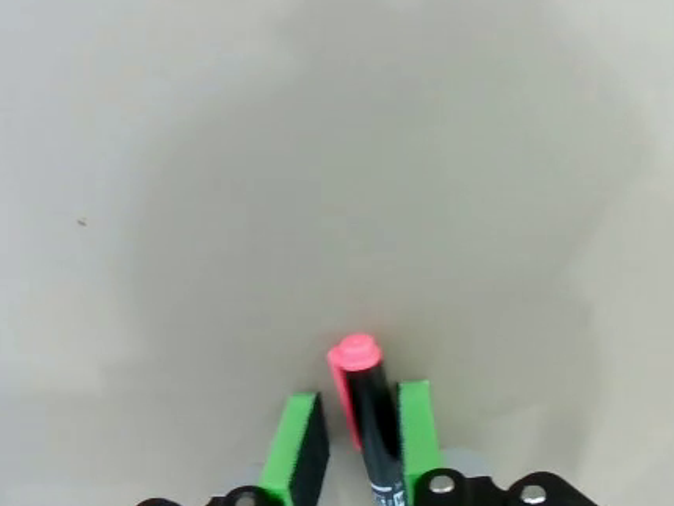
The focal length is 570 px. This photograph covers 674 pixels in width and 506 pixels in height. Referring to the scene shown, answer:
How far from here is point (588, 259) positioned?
14.0 cm

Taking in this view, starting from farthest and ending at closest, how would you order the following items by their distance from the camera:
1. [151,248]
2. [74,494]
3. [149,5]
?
[74,494], [151,248], [149,5]

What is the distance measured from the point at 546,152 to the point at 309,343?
0.253ft

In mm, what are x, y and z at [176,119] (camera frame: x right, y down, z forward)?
(-37, -31, 126)

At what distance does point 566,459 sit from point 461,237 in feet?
0.286

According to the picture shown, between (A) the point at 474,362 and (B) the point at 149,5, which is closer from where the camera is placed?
(B) the point at 149,5

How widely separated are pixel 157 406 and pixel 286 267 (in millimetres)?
59

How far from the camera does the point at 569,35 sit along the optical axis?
0.119 meters

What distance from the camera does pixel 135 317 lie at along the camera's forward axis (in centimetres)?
14.5

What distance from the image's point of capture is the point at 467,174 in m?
0.131

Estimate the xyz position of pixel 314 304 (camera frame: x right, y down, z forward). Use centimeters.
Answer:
(-0.6, 1.3, 14.3)

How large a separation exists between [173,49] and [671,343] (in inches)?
6.27

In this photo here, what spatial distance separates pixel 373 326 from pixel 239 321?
0.035 metres

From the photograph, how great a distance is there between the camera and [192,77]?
123 mm

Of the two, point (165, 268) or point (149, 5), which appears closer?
point (149, 5)

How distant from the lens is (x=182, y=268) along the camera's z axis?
14.0 centimetres

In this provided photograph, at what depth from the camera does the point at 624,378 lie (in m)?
0.154

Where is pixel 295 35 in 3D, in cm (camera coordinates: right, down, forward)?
(-0.9, -4.8, 12.0)

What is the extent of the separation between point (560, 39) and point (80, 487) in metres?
0.196

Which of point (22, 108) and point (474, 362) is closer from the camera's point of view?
point (22, 108)

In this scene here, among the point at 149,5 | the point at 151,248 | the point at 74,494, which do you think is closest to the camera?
the point at 149,5

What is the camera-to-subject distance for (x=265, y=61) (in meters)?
0.122

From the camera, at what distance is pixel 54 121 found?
0.411 feet
